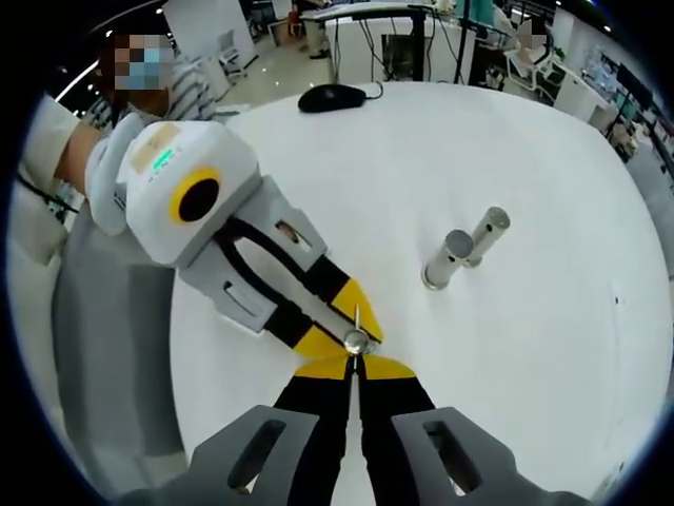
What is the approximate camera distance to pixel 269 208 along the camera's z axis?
0.406 ft

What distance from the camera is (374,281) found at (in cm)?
18.6

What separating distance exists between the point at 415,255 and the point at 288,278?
11.6 centimetres

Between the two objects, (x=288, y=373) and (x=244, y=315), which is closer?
(x=244, y=315)

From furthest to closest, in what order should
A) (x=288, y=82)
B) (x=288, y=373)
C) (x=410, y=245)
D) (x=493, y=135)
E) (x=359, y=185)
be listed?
(x=288, y=82) > (x=493, y=135) > (x=359, y=185) > (x=410, y=245) > (x=288, y=373)

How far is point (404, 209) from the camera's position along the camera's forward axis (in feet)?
0.693

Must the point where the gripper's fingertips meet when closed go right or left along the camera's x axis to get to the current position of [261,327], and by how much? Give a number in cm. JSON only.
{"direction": "left", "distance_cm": 5.5}

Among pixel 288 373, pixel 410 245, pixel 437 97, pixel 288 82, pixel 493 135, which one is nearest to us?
pixel 288 373

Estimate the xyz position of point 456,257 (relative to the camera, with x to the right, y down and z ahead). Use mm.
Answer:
(64, 0, 122)

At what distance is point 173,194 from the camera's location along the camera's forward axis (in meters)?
0.059

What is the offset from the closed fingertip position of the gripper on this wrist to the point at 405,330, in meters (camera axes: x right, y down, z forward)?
(0.042, -0.003, 0.042)

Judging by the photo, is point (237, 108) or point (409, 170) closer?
point (409, 170)

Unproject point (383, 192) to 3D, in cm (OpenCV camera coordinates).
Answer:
(3.7, -6.7, 22.2)

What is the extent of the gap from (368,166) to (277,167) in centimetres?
11.4

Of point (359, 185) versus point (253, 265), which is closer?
point (253, 265)

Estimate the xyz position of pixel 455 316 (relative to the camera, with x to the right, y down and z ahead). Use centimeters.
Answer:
(8.9, 5.0, 16.6)

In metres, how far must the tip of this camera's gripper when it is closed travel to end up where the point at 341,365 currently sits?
0.037

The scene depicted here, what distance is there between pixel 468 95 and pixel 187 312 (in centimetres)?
56.7

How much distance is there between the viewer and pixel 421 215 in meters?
0.207

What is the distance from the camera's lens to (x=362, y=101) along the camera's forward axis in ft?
0.950

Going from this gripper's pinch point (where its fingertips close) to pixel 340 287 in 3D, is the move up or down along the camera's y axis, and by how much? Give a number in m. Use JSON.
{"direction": "up", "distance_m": 0.043}

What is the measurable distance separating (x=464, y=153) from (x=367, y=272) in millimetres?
204

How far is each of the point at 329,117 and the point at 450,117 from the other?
188mm

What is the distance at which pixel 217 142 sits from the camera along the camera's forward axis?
2.53 inches

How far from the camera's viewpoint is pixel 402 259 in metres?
0.191

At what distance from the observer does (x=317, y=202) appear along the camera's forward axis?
225 millimetres

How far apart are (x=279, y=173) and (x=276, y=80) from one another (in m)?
2.832
